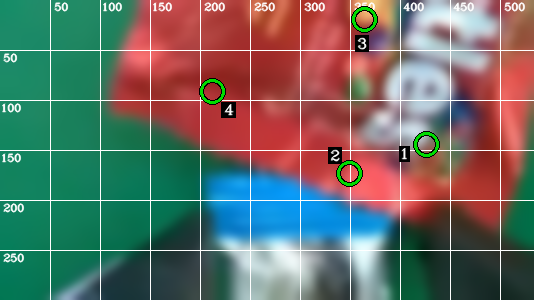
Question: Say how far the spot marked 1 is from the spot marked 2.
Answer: 13 millimeters.

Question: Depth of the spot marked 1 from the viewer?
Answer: 95 millimeters.

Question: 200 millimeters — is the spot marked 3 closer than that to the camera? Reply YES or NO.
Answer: YES.

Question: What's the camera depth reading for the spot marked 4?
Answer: 102 millimeters.

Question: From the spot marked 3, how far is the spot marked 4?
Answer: 28 millimeters.

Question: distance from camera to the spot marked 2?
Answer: 97 millimeters.

